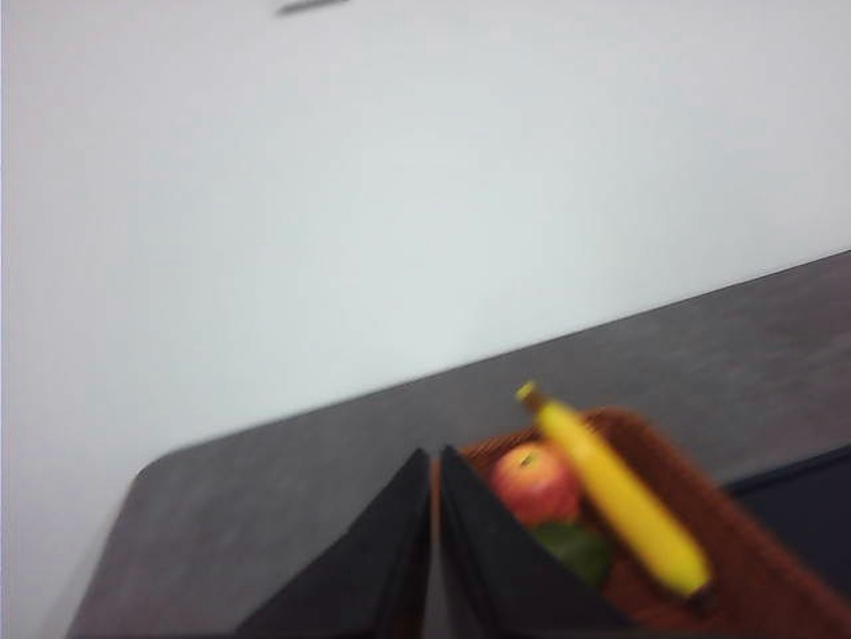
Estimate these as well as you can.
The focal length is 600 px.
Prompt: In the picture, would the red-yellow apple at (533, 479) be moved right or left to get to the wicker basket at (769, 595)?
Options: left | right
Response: right

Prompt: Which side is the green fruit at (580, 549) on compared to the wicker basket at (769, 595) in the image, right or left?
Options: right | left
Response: left

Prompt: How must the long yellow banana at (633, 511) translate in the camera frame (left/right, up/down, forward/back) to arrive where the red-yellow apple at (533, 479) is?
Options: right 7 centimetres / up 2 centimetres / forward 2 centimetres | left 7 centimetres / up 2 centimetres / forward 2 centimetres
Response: left 7 centimetres / up 2 centimetres / forward 2 centimetres

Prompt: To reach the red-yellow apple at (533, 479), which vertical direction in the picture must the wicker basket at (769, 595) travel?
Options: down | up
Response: up

